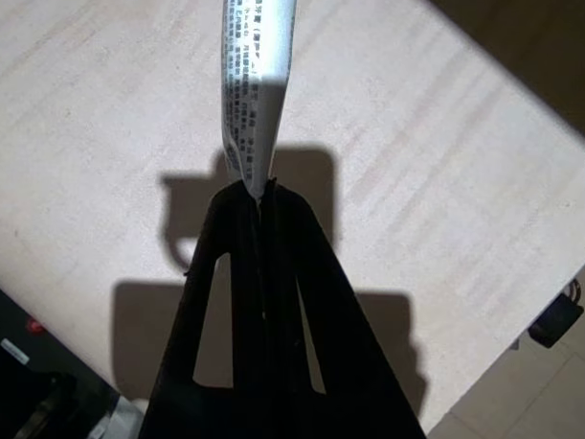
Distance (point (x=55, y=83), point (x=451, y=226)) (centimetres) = 17
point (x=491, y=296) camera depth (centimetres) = 26
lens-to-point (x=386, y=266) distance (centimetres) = 26
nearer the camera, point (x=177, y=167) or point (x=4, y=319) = point (x=177, y=167)
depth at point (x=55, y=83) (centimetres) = 24
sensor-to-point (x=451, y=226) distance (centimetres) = 26
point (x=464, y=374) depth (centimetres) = 27
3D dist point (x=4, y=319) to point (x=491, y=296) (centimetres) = 66
